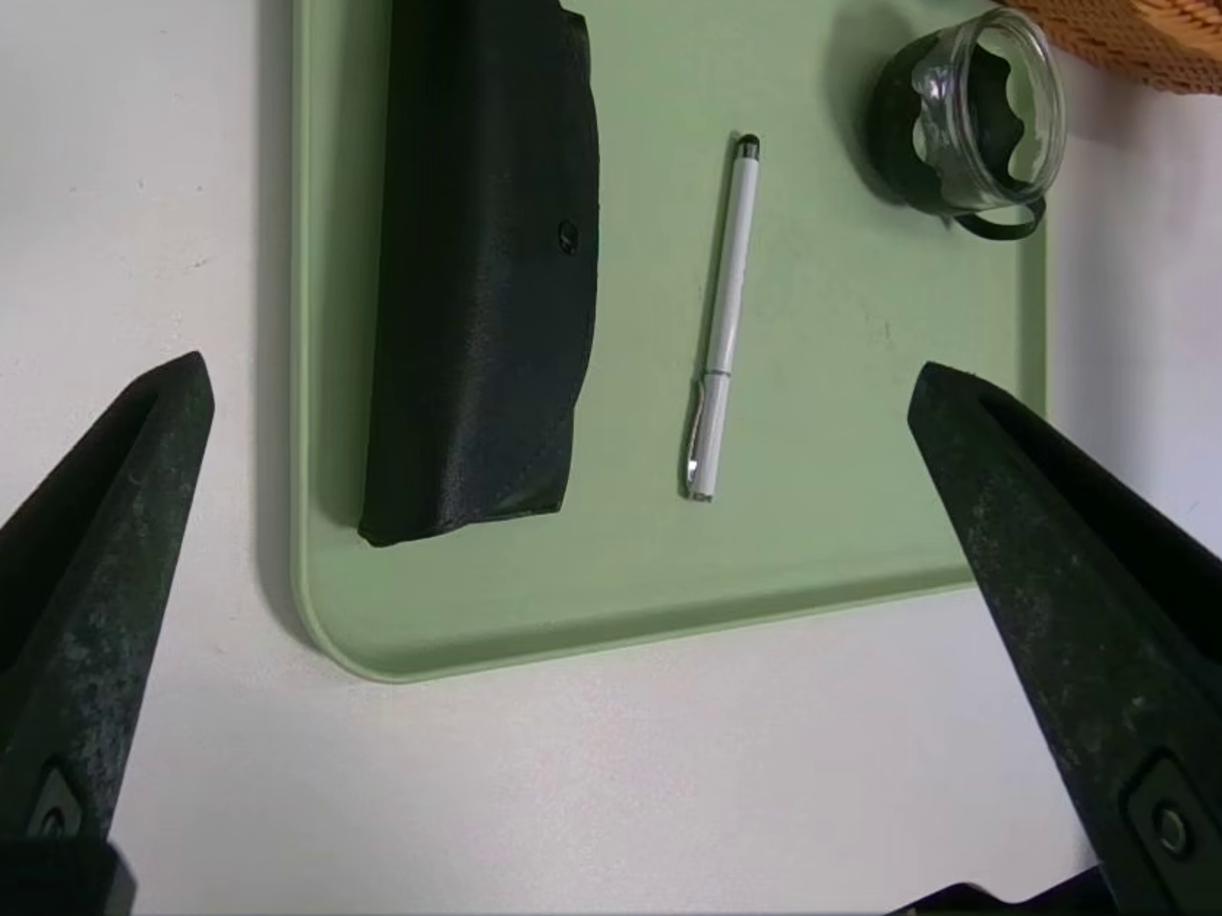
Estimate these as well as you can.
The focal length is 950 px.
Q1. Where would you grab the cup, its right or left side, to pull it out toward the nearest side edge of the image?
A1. right

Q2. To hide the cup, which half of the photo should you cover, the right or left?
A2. right

